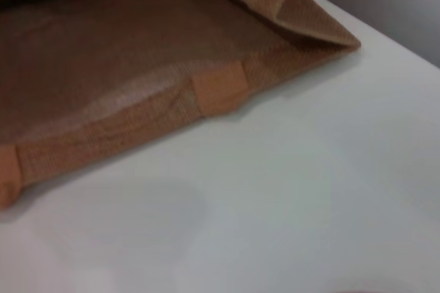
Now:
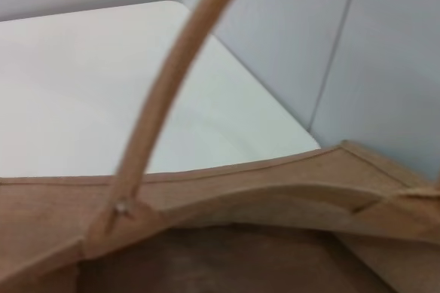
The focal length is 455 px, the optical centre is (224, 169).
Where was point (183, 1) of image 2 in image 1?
out of view
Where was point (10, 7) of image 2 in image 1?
out of view
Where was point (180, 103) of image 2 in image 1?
out of view
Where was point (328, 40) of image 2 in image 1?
out of view
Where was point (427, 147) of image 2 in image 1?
out of view
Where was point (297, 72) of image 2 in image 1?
out of view
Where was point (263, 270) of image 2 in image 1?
[125, 16]
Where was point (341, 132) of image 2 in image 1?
out of view
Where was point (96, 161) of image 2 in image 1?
out of view
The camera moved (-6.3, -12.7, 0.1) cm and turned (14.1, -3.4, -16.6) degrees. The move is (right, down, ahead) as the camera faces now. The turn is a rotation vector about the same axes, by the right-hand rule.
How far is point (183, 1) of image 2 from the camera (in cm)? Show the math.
Same point in image 1: out of view, so can't triangulate
Estimated depth ≈ 76.1 cm
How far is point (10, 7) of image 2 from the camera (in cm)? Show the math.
Same point in image 1: out of view, so can't triangulate
Estimated depth ≈ 66.4 cm
